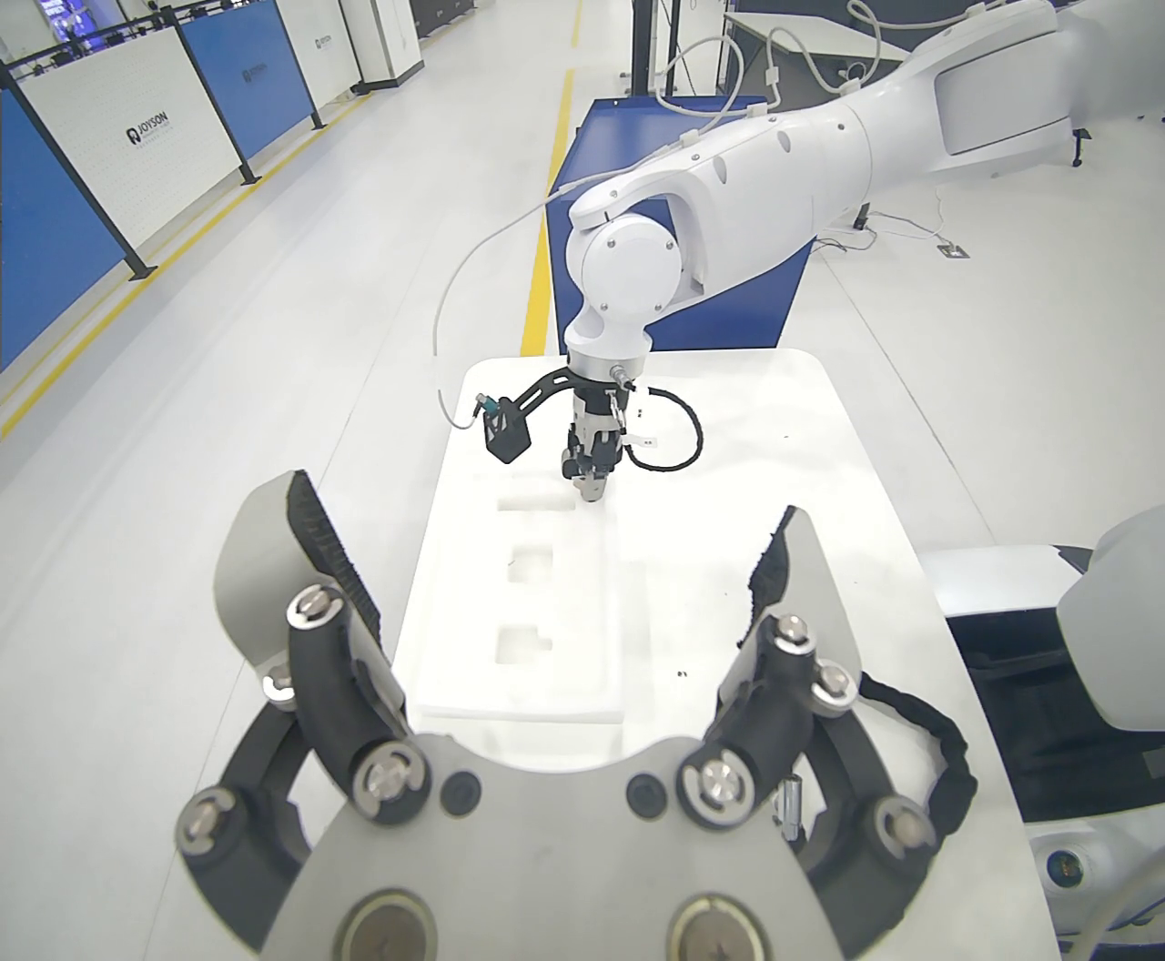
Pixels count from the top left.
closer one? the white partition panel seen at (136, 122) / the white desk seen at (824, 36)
the white desk
